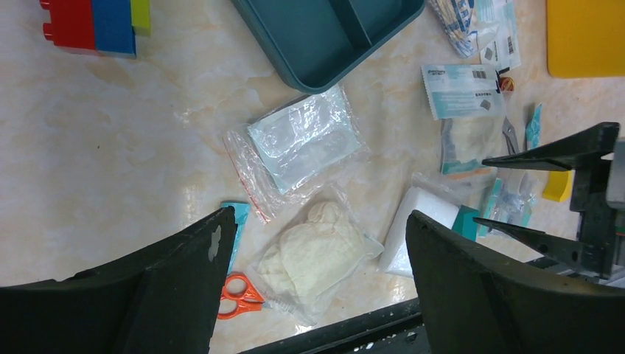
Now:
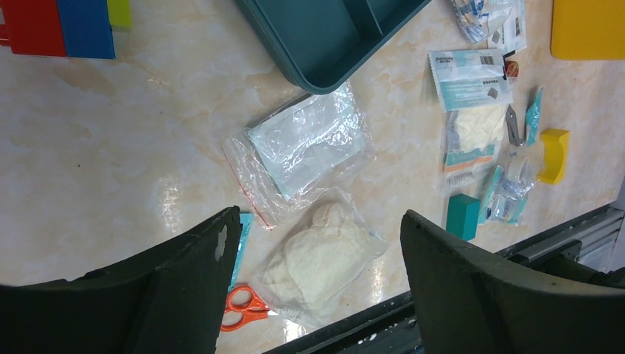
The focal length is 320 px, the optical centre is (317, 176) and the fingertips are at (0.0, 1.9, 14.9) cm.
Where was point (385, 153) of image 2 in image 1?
[379, 158]
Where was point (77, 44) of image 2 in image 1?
[104, 39]
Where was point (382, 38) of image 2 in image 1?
[371, 47]
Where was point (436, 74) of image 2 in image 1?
[428, 84]
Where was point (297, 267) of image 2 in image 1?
[291, 259]
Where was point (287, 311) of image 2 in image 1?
[280, 304]
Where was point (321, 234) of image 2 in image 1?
[316, 229]
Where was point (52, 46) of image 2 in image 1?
[84, 40]
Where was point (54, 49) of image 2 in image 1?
[85, 42]
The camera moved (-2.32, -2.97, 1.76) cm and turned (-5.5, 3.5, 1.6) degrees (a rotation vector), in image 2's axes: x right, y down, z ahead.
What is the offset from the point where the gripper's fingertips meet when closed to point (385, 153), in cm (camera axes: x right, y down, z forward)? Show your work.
Same point in image 1: (379, 158)
Lens distortion: small
With the camera's turn undone = (379, 158) rotated by (5.5, -3.5, -1.6) degrees = (358, 126)
Parallax in x = 358 - 385 = -27 px
Pixels from centre = 358 - 317 = 41 px
Depth = (focal length * move right - pixels from centre * move ahead) / parallax = (320 * (-2.32) - 41 * 1.76) / (-27) = (-742.4 - 72.16) / (-27) = -814.56 / (-27) = 30.2 cm
Right of the camera = (x - centre x) * depth / focal length = (385 - 317) * 30.2 / 320 = 6.4 cm
Down from the camera = (y - centre y) * depth / focal length = (153 - 176) * 30.2 / 320 = -2.2 cm
From the fingertips = (right, down, depth) - fingertips = (6.4, -2.2, 30.2) - (0.0, 1.9, 14.9) = (6.4, -4.1, 15.3) cm
If I closed now, would that point be between the fingertips? no
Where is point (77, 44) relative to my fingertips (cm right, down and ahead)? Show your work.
Same point in image 1: (104, 39)
Lens distortion: small
With the camera's turn undone = (104, 39) rotated by (5.5, -3.5, -1.6) degrees = (59, 1)
Parallax in y = 1 - 44 = -43 px
Pixels from centre = 1 - 176 = -175 px
Depth = (focal length * move down - pixels from centre * move ahead) / parallax = (320 * (-2.97) - (-175) * 1.76) / (-43) = (-950.4 - (-308)) / (-43) = -642.4 / (-43) = 14.9 cm
Right of the camera ~ -11.4 cm
Down from the camera ~ -6.3 cm
From the fingertips = (right, down, depth) - fingertips = (-11.4, -6.3, 14.9) - (0.0, 1.9, 14.9) = (-11.4, -8.2, 0.0) cm
If I closed now, would that point be between the fingertips? no
